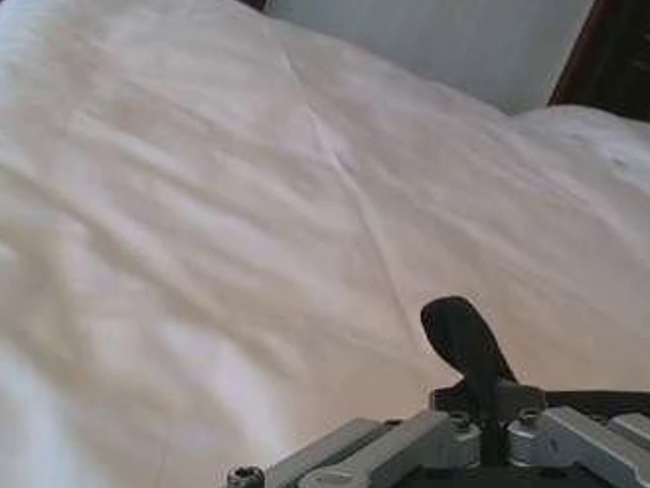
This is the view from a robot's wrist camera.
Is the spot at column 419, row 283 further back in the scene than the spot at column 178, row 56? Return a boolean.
False

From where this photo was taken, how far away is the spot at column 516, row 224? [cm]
74.7 cm.

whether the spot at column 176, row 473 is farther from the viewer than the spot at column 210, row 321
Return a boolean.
False

